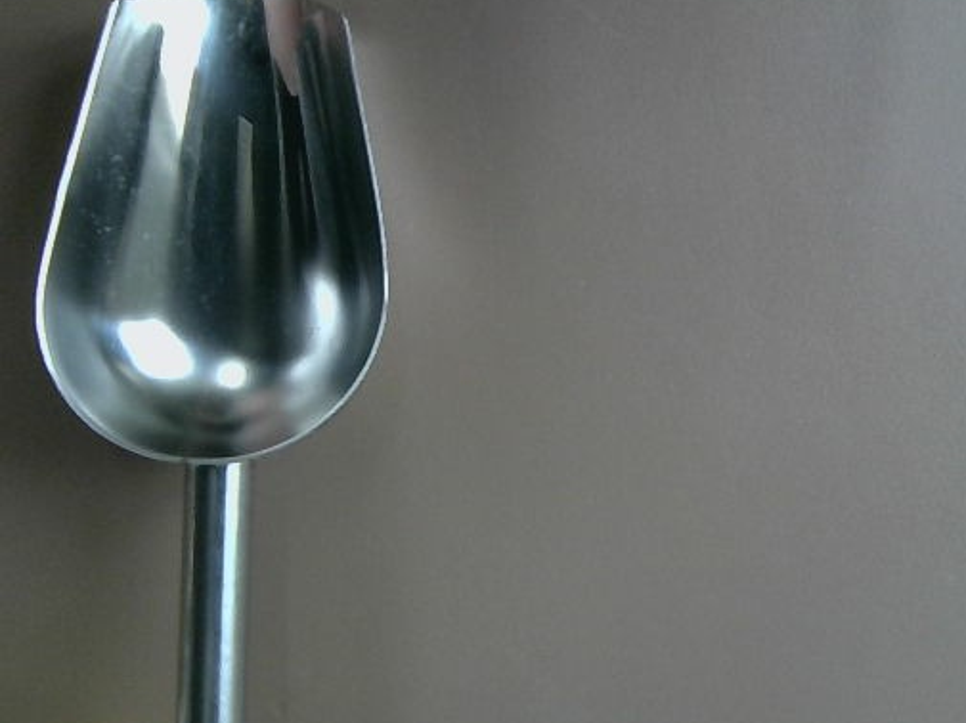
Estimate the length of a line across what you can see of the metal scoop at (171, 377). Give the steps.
Actual size ≈ 8.2 cm
Opposite edges: (39, 346), (332, 415)
Size in the image = √((332 - 39)² + (415 - 346)²) = 301 px
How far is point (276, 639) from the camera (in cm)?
30.6
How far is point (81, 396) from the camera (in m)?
0.25
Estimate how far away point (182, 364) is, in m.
0.27
